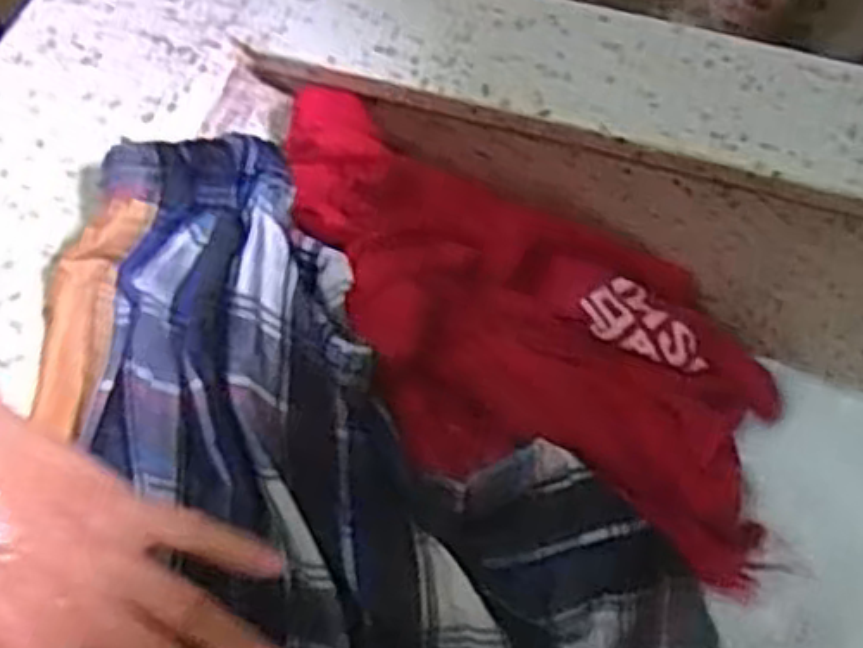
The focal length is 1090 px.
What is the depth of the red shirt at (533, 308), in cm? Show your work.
Edge pixels: (284, 153), (781, 416)
True span ≈ 27.5 cm
Apparent span = √((781 - 284)² + (416 - 153)²) = 562 px
Depth = focal length · true span / apparent span = 1090 · 27.5 / 562 = 53.3 cm
